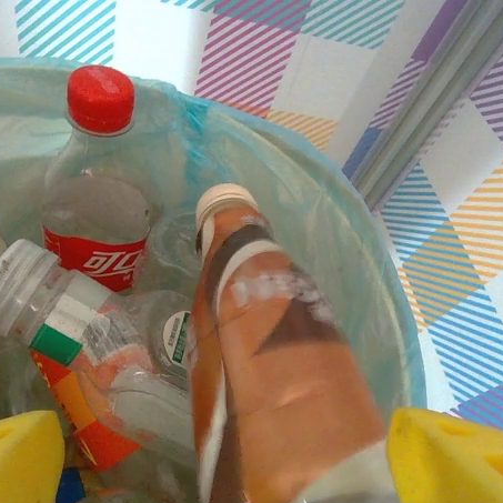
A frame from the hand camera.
Query: How far should the end effector advance along its axis to be level with the bin located at (340, 239)? Give it in meters. Tell me briefly.
Result: 0.122 m.
Query: The bin located at (340, 239) - right of the hand or not? Write 1 for yes and 0 for no.
Result: 1
